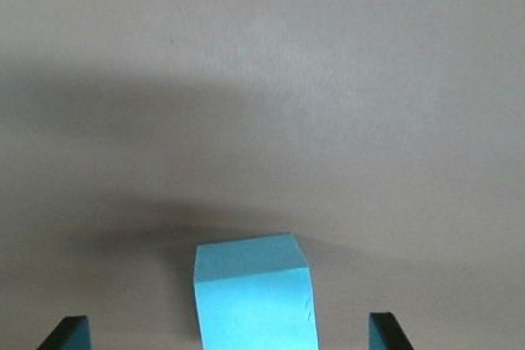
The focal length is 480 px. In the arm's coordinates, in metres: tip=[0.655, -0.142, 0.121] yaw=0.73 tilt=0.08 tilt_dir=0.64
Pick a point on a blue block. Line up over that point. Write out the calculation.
Blue block: at (252, 283)
Spot straight below the gripper: (225, 219)
Offset right in the picture: about 0.012 m
Offset up in the picture: about -0.017 m
Picture right, in the arm's axes = (cos(yaw), sin(yaw)) = (cos(0.73), sin(0.73)) = (0.745, 0.667)
Picture up, in the arm's axes = (-sin(yaw), cos(yaw)) = (-0.667, 0.745)
Move = offset right * picture right + offset up * picture up = 0.012 * (0.745, 0.667) + (-0.017) * (-0.667, 0.745) = (0.020, -0.005) m
Target = tip + move = (0.655, -0.142) + (0.020, -0.005) = (0.675, -0.147) m
Length of the move = sqrt(0.020^2 + (-0.005)^2) = 0.021 m
Already lined up (within 0.02 m)? 0.021 >= 0.02, so no
